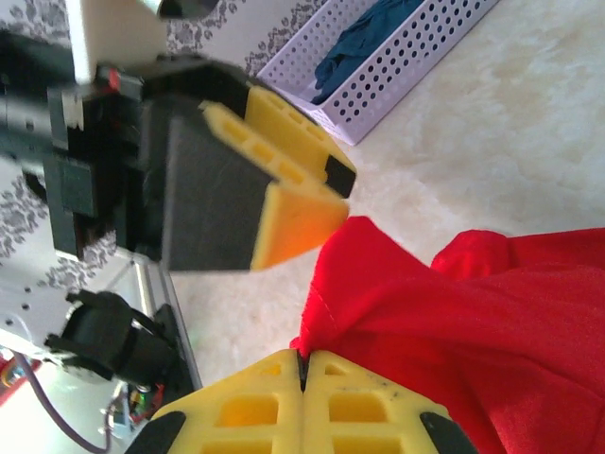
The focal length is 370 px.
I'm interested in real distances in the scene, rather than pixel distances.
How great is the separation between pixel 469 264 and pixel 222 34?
56.3 centimetres

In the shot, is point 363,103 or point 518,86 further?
point 363,103

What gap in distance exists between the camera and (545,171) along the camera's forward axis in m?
0.320

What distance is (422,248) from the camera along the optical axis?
0.354 metres

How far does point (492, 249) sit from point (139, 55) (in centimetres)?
26.6

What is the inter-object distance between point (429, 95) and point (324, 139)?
0.354 m

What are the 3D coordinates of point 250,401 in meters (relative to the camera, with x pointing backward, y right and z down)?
(-0.071, -0.010, 0.033)

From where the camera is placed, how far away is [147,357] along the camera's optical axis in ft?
1.442

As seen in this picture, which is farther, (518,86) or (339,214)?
(518,86)

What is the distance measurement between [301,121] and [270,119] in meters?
0.016

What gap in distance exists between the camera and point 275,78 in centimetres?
64.2

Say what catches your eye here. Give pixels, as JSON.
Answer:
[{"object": "t-shirt", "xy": [454, 313]}]

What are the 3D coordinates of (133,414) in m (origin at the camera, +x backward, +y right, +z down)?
(-0.464, -0.213, 0.231)

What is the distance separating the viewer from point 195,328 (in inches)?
19.49

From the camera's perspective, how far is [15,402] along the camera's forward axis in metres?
0.686

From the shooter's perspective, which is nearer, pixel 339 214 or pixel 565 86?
pixel 339 214

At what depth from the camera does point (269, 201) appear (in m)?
0.116

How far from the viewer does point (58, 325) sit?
1.238 ft
